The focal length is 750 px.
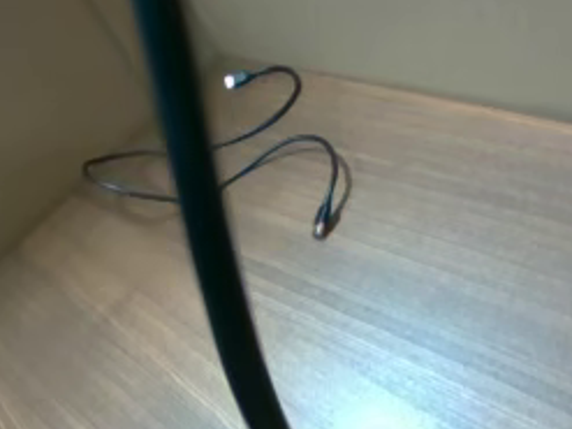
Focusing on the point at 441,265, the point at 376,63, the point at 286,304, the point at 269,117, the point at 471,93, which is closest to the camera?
the point at 441,265

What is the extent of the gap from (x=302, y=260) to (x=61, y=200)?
1.381 ft

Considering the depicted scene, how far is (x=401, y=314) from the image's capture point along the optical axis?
1.915 ft

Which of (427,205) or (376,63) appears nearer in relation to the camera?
(427,205)

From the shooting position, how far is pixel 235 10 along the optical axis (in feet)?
3.05

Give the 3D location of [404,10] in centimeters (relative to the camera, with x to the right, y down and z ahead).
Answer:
(10.6, -18.4, 70.4)

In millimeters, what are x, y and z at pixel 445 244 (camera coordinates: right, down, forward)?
(127, 25, 614)

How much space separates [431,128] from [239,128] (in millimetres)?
250

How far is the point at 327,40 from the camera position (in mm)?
832

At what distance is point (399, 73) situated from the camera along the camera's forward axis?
78.3cm

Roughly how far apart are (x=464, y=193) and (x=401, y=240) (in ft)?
0.22

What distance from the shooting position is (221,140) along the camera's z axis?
88.6cm

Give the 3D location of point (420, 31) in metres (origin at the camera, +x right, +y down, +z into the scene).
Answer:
(0.122, -0.167, 0.710)

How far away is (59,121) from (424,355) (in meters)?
0.59

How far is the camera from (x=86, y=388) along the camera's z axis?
0.68 metres

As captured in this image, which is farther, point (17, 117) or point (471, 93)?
point (17, 117)

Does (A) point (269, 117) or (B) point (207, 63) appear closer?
(A) point (269, 117)

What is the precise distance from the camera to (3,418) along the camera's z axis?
706mm

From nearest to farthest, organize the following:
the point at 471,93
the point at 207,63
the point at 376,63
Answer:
the point at 471,93
the point at 376,63
the point at 207,63

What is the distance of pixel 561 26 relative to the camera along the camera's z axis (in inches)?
23.16

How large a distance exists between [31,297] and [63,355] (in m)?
0.13

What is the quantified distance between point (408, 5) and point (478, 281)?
0.27 metres

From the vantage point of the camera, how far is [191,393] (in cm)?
62.0
